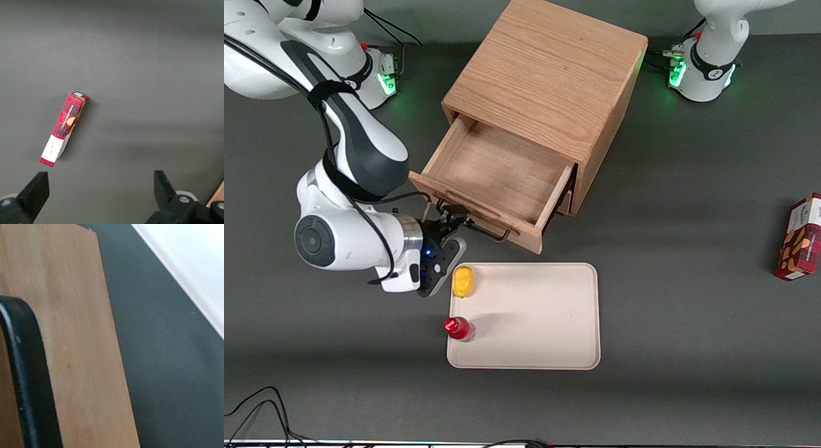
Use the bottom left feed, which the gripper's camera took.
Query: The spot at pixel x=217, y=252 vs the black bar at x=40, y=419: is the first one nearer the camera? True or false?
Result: false
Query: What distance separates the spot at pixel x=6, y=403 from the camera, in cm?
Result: ~17.5 cm
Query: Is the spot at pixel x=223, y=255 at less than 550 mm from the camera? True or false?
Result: true
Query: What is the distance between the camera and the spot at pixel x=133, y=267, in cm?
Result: ~44.7 cm
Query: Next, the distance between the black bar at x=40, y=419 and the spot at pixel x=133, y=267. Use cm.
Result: ~33.0 cm
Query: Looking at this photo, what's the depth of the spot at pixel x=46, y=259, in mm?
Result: ~238 mm
